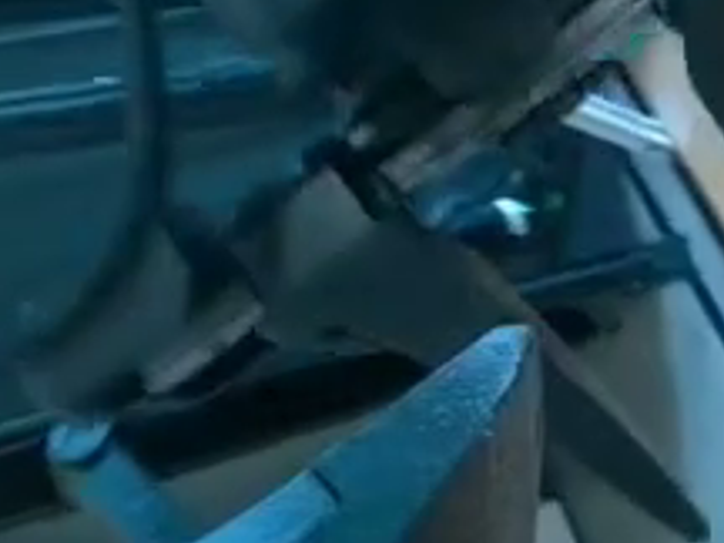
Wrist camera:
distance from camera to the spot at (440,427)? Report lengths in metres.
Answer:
0.084 m
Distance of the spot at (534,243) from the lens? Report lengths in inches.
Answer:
41.1 in
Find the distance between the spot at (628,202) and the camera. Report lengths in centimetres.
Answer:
314.2 cm
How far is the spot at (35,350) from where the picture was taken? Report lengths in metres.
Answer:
0.194 m
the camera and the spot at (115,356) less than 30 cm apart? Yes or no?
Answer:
yes
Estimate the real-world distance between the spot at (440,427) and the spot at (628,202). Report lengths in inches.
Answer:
124.5 in
